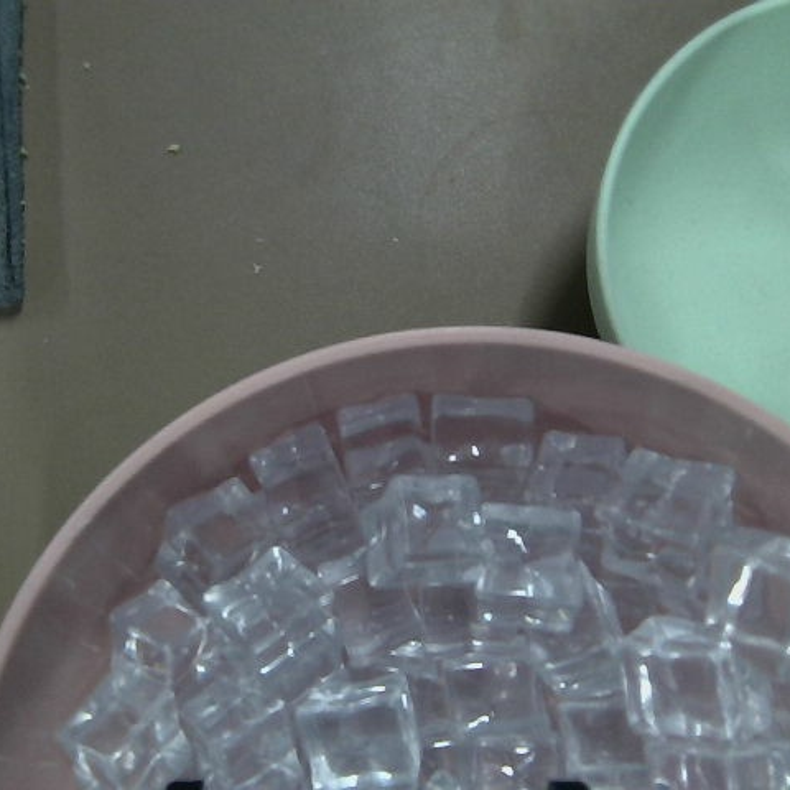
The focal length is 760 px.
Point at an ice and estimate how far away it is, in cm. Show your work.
Location: (356, 724)
Endpoints: (299, 737), (416, 729)
Apparent size = sqrt((416 - 299)^2 + (737 - 729)^2) = 117 px
Real size: about 2.8 cm
Depth = focal length * real size / apparent size = 760 * 2.8 / 117 = 18.2 cm
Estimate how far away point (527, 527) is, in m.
0.177
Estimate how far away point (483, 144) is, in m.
0.250
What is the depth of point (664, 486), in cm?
16.5
